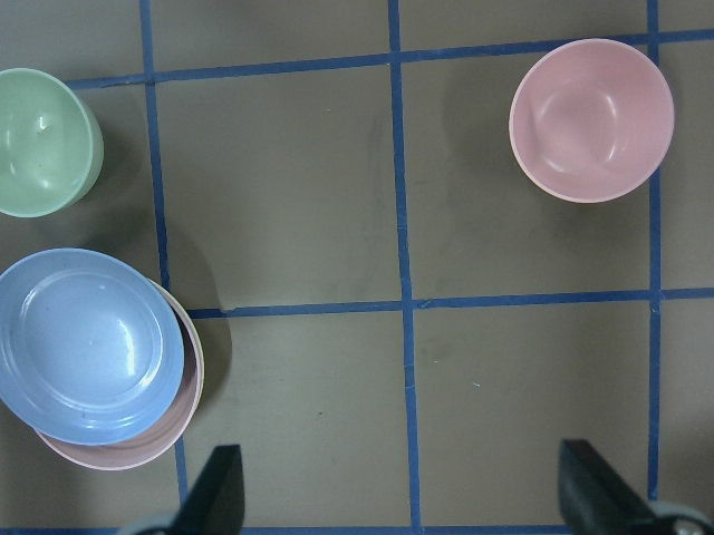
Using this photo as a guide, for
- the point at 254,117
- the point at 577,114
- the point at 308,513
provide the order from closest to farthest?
the point at 577,114, the point at 254,117, the point at 308,513

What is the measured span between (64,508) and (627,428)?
0.61 m

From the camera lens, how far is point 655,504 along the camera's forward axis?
521 millimetres

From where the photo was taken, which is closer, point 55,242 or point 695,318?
point 695,318

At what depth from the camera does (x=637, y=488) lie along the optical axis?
52.0 centimetres

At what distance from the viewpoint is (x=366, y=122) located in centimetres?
50.4

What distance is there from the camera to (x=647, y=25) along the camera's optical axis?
477mm

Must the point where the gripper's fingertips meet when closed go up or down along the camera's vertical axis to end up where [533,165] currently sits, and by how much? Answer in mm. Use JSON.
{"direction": "up", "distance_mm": 149}

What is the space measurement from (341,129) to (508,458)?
0.37 m

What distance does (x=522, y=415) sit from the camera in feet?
1.70

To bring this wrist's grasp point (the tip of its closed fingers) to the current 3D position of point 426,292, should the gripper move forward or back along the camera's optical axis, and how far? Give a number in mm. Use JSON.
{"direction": "forward", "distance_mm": 354}

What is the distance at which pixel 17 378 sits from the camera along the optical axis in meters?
0.52

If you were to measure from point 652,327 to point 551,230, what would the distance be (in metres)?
0.14

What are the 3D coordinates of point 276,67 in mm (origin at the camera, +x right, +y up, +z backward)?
(-86, 193, -505)

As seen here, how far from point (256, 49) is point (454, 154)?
0.22 meters

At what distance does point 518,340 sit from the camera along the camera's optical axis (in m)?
0.51

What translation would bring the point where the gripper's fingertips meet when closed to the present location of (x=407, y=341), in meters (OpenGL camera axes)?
(0.034, -0.018, -0.360)

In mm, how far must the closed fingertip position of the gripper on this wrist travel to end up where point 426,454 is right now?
399

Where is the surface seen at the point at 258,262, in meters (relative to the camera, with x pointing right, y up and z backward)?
(-0.107, 0.001, -0.525)

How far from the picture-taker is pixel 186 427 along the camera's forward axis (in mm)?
550

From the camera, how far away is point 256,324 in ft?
1.75

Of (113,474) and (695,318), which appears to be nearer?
(695,318)

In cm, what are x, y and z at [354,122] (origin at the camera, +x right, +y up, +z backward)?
(-0.9, 13.9, -50.5)

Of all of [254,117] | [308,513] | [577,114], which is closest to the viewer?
[577,114]

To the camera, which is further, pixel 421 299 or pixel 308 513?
pixel 308 513

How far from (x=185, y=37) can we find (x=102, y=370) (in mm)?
354

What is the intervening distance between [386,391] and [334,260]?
0.475 ft
